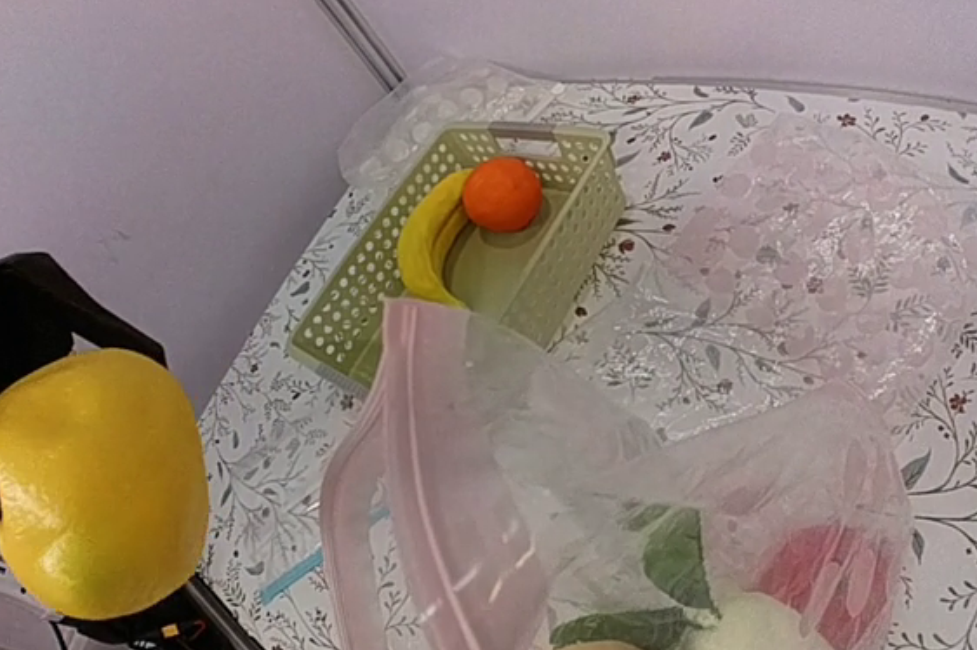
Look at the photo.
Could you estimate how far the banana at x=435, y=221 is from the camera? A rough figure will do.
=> around 562 mm
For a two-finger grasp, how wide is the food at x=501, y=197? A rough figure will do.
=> around 75 mm
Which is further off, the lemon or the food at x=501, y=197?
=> the food
